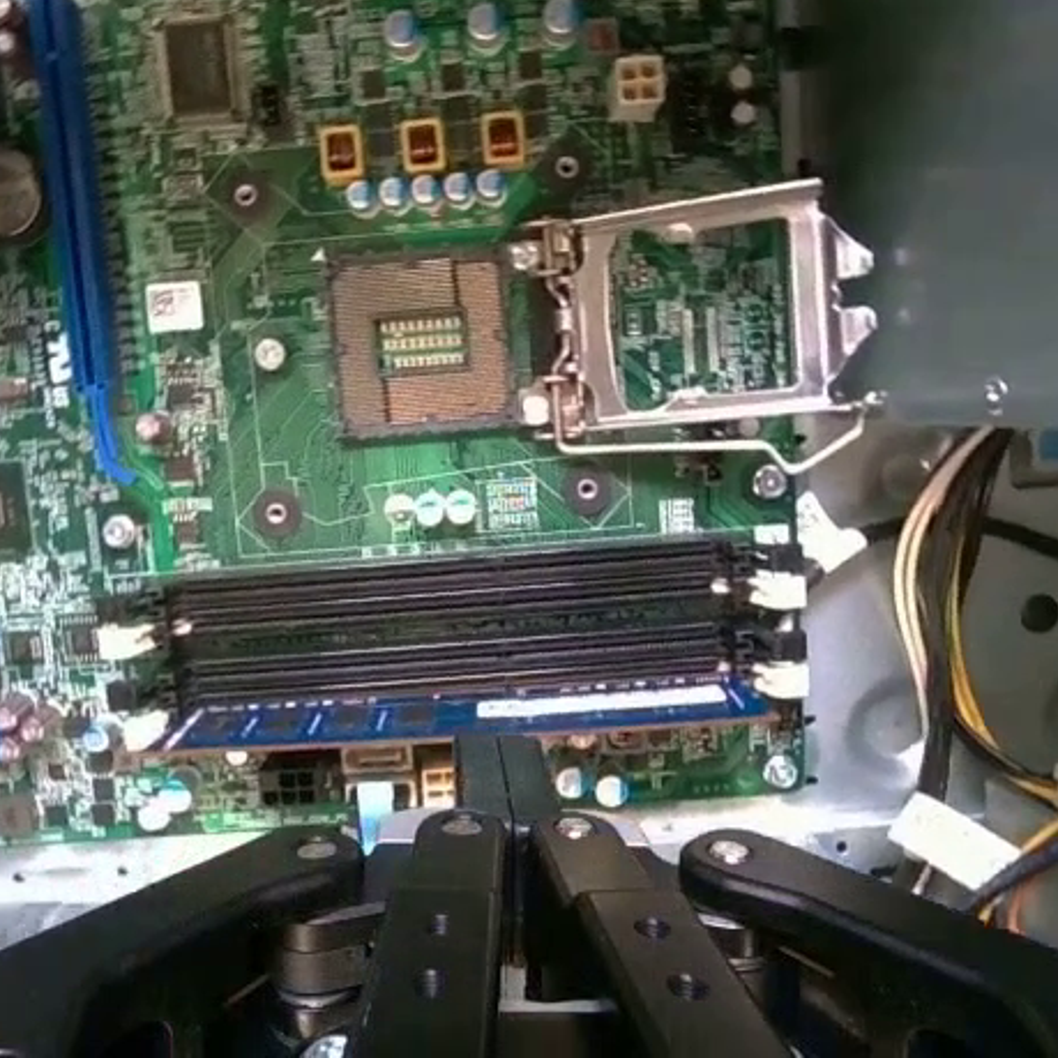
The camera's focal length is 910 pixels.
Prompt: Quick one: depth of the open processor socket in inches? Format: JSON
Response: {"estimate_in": 8.5}

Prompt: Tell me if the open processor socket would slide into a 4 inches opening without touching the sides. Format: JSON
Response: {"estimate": true}

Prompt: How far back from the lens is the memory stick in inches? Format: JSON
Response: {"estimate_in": 8.1}

